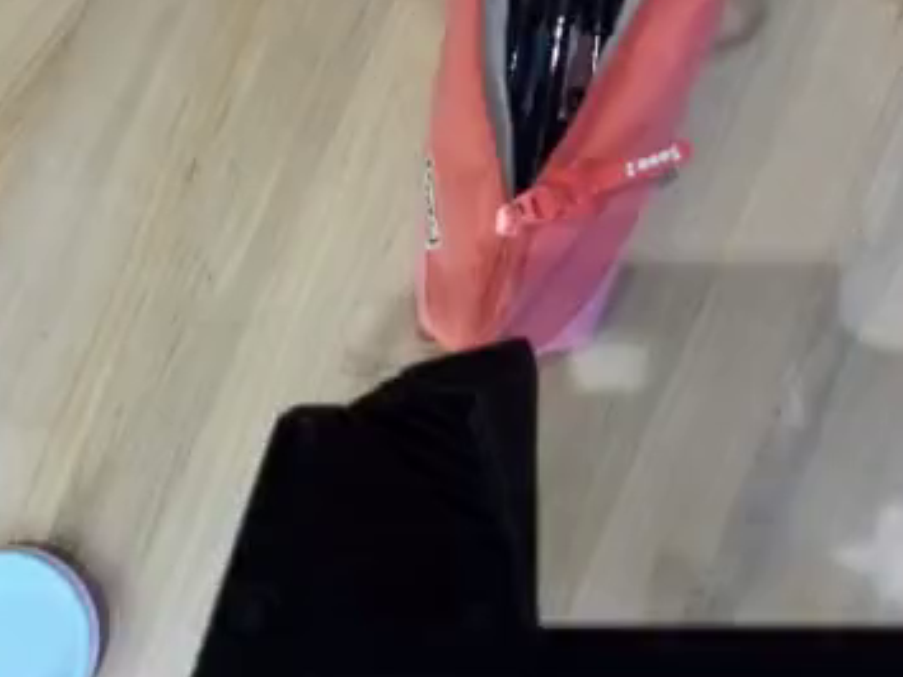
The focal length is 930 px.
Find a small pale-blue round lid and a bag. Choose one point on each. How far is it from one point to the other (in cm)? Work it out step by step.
Small pale-blue round lid: pixel (8, 637), depth ≈ 41.2 cm
Bag: pixel (517, 273), depth ≈ 33.1 cm
Gap in the image plane ≈ 27.8 cm
Depth gap = 41.2 - 33.1 = 8.1 cm
Distance = sqrt(gap in the image plane^2 + depth gap^2) = sqrt(27.8^2 + 8.1^2) = 29.0 cm
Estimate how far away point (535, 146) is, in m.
0.371
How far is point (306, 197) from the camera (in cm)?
42.1
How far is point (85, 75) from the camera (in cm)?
43.5
